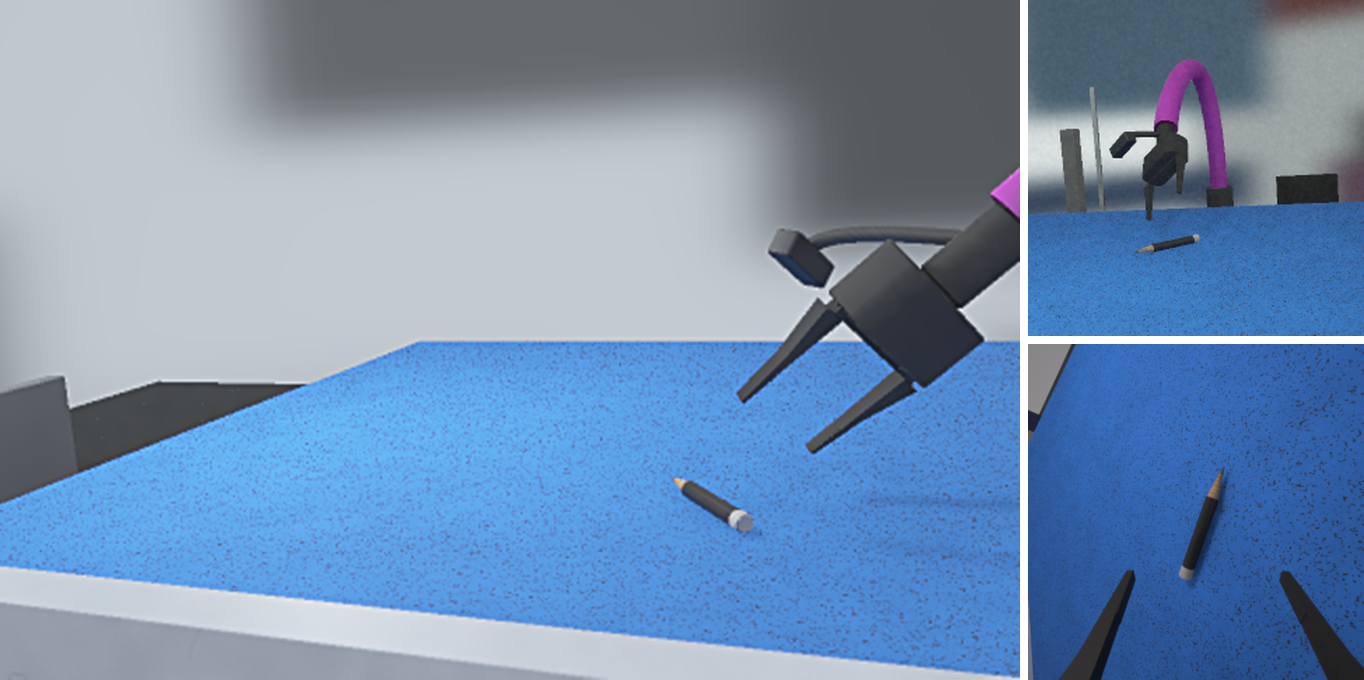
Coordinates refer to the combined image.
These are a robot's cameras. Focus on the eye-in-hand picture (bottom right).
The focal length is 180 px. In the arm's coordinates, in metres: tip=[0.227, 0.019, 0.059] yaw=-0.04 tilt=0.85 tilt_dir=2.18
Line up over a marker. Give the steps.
Marker: at (1201, 529)
Spot straight below the gripper: (1242, 562)
Error right in the picture ≈ -0.039 m
Error up in the picture ≈ 0.032 m
Picture right, in the arm's axes = (cos(yaw), sin(yaw)) = (cos(-0.04), sin(-0.04)) = (0.999, -0.040)
Picture up, in the arm's axes = (-sin(yaw), cos(yaw)) = (0.040, 0.999)
Move = error right × picture right + error up × picture up = -0.039 × (0.999, -0.040) + 0.032 × (0.040, 0.999) = (-0.038, 0.034) m
Goal = tip + move = (0.227, 0.019) + (-0.038, 0.034) = (0.189, 0.053) m
Length of the move = √((-0.038)² + 0.034²) = 0.051 m
Lined up to begin with (within 0.02 m)? 0.051 ≥ 0.02, so no
